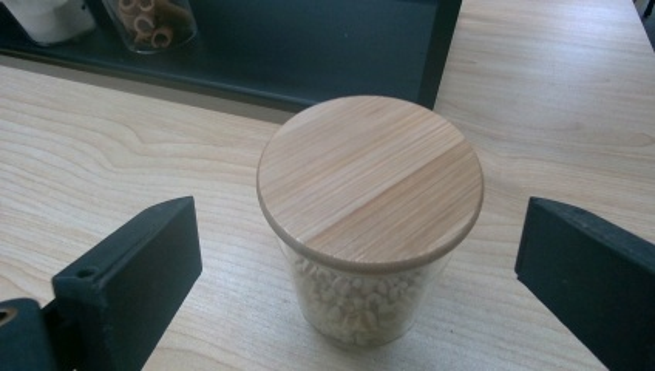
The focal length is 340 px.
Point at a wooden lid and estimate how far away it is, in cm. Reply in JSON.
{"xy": [369, 173], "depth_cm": 9.5}
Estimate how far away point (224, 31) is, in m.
0.293
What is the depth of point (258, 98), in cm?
22.8
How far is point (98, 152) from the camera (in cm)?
22.5
